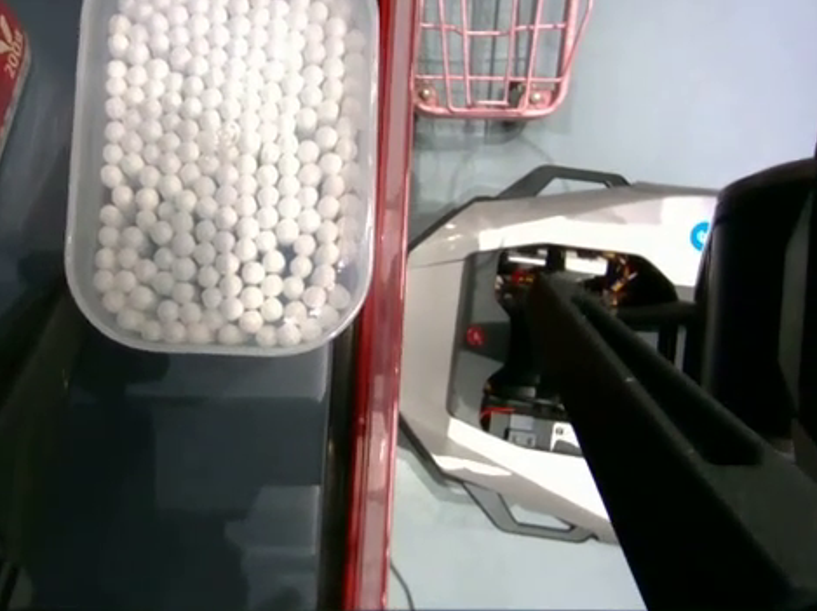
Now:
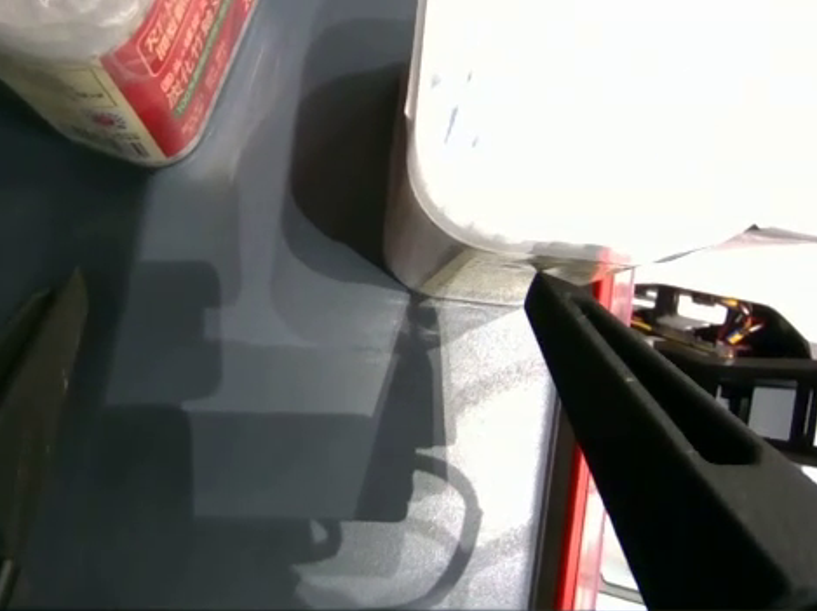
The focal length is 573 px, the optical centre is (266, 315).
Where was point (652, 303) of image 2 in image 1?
[543, 261]
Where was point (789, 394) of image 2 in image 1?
[658, 333]
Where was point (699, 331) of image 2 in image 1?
[587, 280]
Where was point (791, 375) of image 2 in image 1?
[658, 316]
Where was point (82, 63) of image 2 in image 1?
out of view
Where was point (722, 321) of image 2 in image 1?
[606, 269]
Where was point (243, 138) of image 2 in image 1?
[29, 198]
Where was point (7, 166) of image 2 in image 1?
out of view
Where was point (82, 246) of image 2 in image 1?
out of view
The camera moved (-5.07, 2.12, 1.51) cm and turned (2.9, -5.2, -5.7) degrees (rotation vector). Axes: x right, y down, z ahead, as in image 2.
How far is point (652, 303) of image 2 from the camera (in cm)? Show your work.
In image 1: (543, 261)
Lens distortion: small
Corrected for the turn = (543, 261) rotated by (-2.9, 5.2, 5.7) degrees = (612, 320)
Shift in x = 612 - 652 = -40 px
Pixels from centre = 612 - 266 = 346 px
Depth = (focal length * move right - pixels from centre * move ahead) / shift = (573 * (-5.07) - 346 * 1.51) / (-40) = (-2905.11 - 522.46) / (-40) = -3427.57 / (-40) = 85.7 cm
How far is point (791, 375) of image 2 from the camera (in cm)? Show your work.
In image 1: (658, 316)
Lens distortion: small
Corrected for the turn = (658, 316) rotated by (-2.9, 5.2, 5.7) degrees = (737, 391)
Shift in x = 737 - 791 = -54 px
Pixels from centre = 737 - 266 = 471 px
Depth = (focal length * move right - pixels from centre * move ahead) / shift = (573 * (-5.07) - 471 * 1.51) / (-54) = (-2905.11 - 711.21) / (-54) = -3616.32 / (-54) = 67.0 cm
